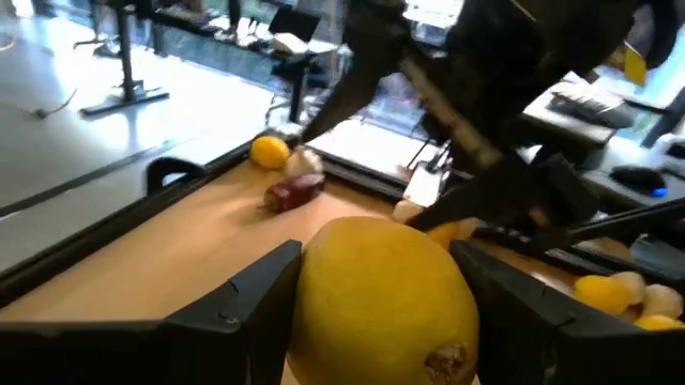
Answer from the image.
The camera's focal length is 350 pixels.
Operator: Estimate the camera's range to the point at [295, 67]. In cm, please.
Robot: 208.8 cm.
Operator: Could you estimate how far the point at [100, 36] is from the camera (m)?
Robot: 3.188 m.
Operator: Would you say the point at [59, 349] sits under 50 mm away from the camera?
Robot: Yep.
